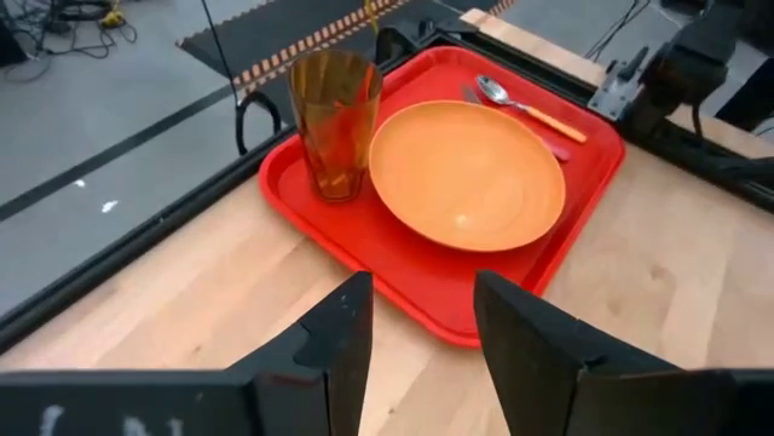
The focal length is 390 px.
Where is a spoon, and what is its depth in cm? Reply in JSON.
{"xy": [492, 90], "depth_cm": 62.4}
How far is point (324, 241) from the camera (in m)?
0.417
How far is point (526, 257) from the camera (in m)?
0.460
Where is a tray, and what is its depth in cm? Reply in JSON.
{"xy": [423, 271], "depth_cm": 43.4}
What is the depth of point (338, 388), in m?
0.062
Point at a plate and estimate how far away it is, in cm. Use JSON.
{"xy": [468, 177], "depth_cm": 51.7}
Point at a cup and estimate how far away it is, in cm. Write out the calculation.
Pixel: (334, 76)
Opposite edges: (335, 51), (335, 200)
Span in the image = 200 - 51 = 149 px
Actual span ≈ 16.1 cm
Depth = focal length · actual span / span in the image = 390 · 16.1 / 149 = 42.1 cm
